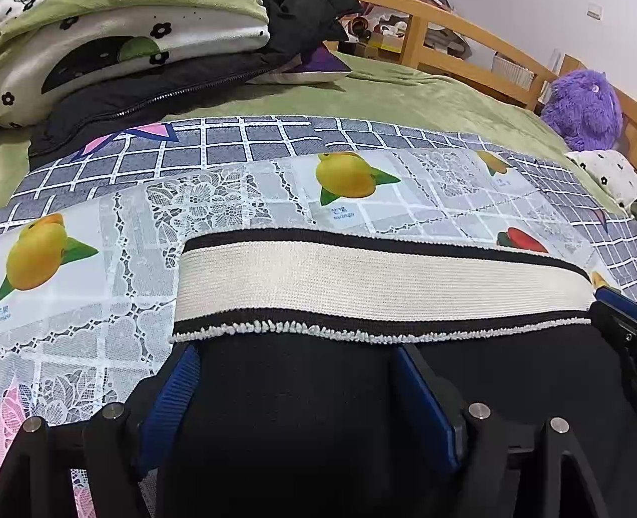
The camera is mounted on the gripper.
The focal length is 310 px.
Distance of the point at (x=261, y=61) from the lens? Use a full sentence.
Measured from the camera, the point at (x=261, y=61) is 38cm away.

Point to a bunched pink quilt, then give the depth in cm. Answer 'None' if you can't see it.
None

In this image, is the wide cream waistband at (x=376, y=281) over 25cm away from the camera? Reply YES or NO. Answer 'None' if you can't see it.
NO

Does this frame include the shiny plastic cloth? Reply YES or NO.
YES

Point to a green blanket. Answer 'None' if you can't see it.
(x=401, y=101)

